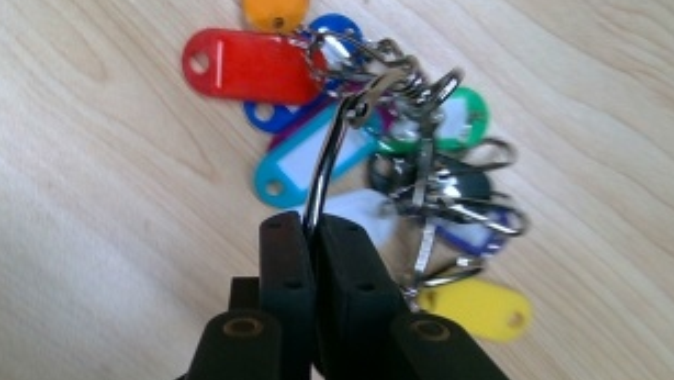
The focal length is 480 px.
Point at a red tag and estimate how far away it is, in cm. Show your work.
Pixel: (242, 66)
Opposite edges: (248, 99), (254, 33)
Apparent span = √((254 − 248)² + (99 − 33)²) = 66 px
Real span ≈ 2.1 cm
Distance = focal length × real span / apparent span = 480 × 2.1 / 66 = 15.3 cm
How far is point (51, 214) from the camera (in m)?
0.165
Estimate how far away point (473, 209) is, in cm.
17.1
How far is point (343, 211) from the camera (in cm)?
17.6
